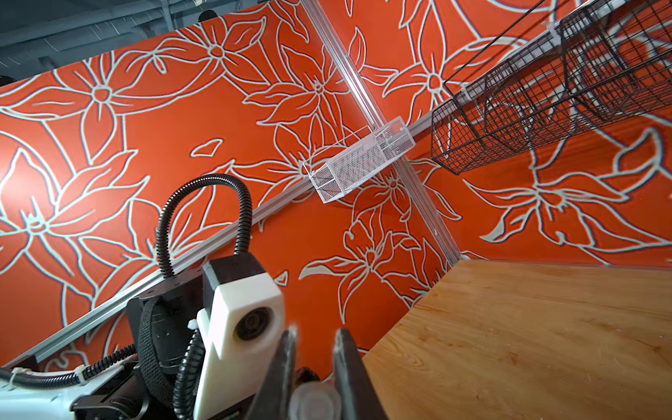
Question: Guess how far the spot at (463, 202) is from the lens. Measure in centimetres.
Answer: roughly 74.2 centimetres

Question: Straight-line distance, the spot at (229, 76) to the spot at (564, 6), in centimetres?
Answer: roughly 69.7 centimetres

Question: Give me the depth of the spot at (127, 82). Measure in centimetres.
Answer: roughly 58.1 centimetres

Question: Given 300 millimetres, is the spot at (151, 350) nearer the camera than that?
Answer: yes

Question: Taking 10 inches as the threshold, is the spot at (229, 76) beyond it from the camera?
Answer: yes

